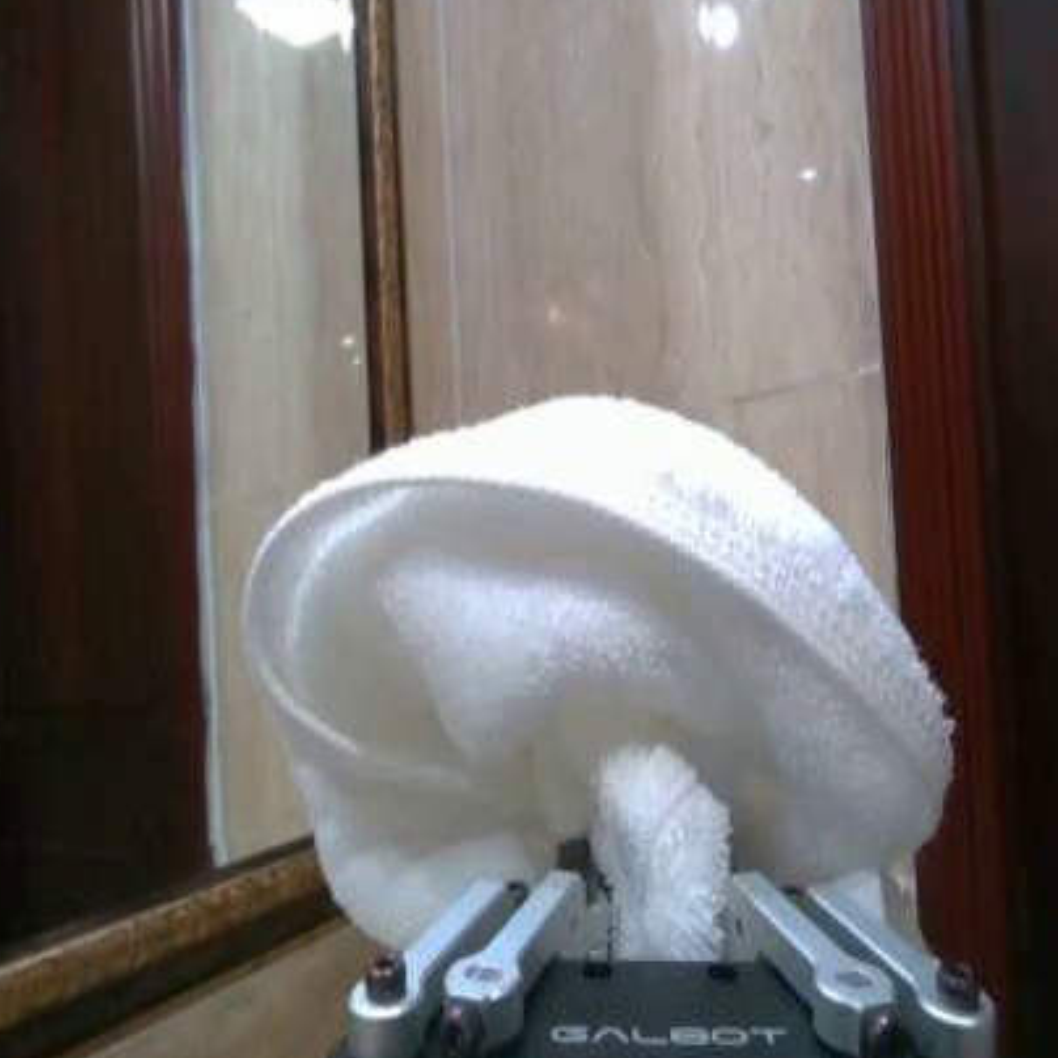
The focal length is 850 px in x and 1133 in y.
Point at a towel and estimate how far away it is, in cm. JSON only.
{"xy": [553, 624], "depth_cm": 18.3}
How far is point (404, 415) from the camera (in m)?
0.704
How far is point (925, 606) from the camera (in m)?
0.605
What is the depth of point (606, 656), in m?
0.181
